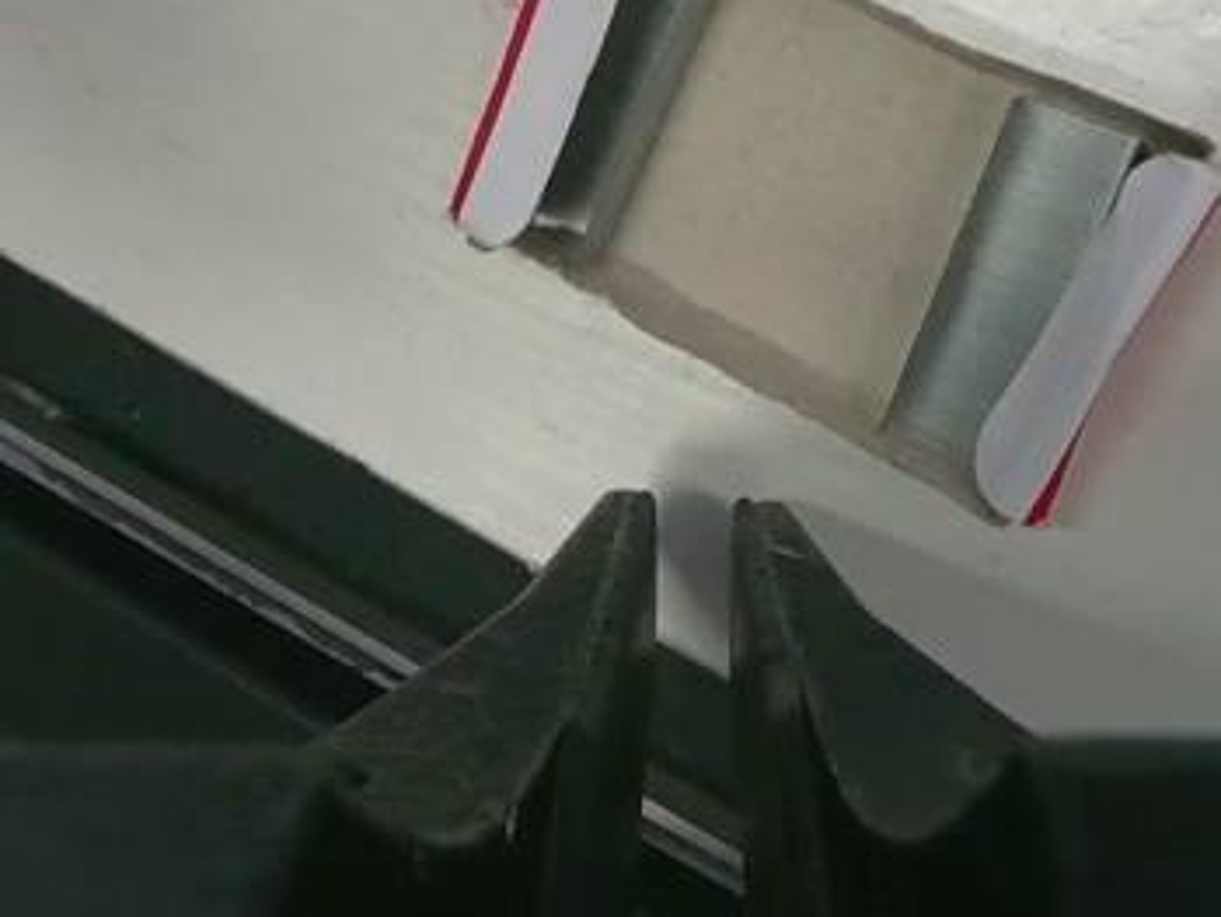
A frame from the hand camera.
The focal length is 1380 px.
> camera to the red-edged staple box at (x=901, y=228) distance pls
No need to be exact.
14 centimeters.
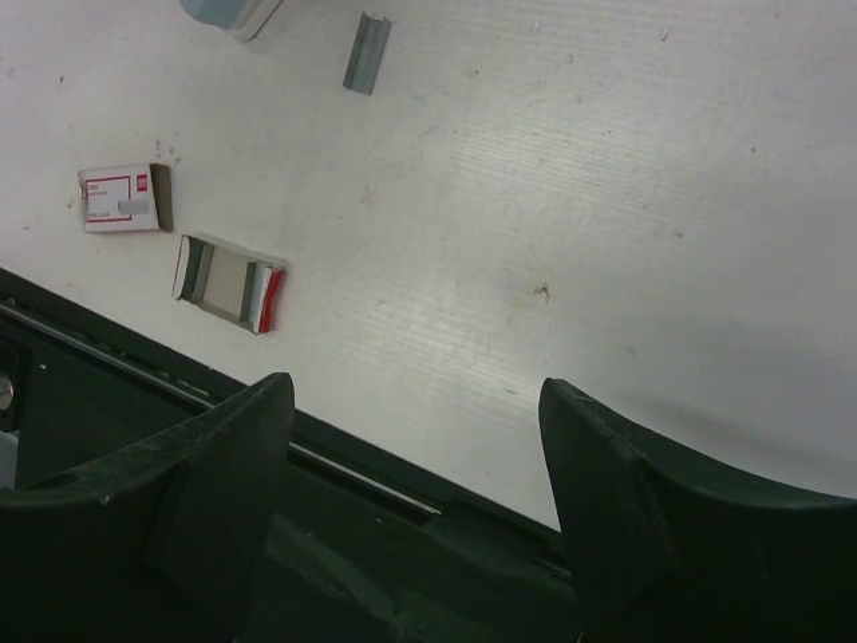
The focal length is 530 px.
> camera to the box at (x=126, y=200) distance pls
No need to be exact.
32 centimeters.
